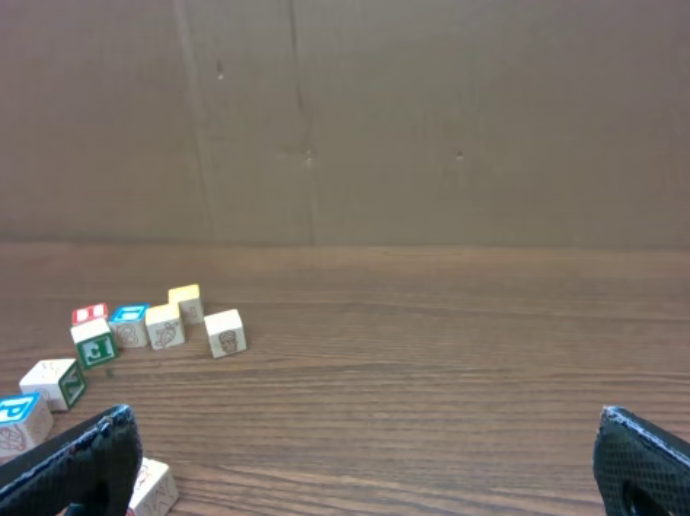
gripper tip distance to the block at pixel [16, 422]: 0.345 m
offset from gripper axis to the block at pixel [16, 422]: 0.244 m left, 0.168 m down
